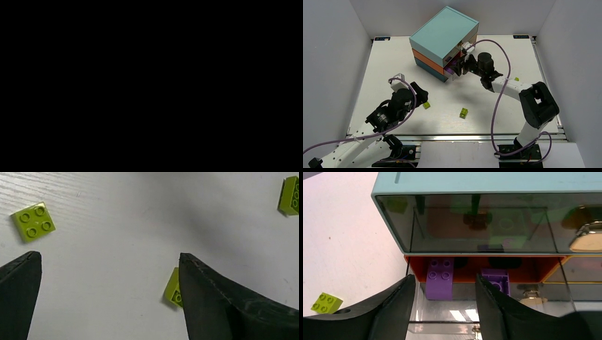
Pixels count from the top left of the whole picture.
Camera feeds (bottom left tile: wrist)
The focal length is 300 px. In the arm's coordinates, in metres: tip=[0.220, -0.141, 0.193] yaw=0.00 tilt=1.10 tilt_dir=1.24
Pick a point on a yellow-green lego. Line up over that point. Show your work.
Yellow-green lego: at (35, 222)
Where the gripper would land: (17, 259)
Gap right in the image ≈ 0.010 m
Gap up in the image ≈ 0.037 m
Image right, in the arm's axes = (cos(yaw), sin(yaw)) = (cos(0.00), sin(0.00)) = (1.000, 0.000)
Image up, in the arm's axes = (-sin(yaw), cos(yaw)) = (0.000, 1.000)
Move = gap right * image right + gap up * image up = 0.010 * (1.000, 0.000) + 0.037 * (0.000, 1.000) = (0.010, 0.037) m
Target = tip + move = (0.220, -0.141) + (0.010, 0.037) = (0.230, -0.104) m
Distance to move = sqrt(0.010^2 + 0.037^2) = 0.038 m
Lined up before the move (within 0.02 m)? 0.038 >= 0.02, so no
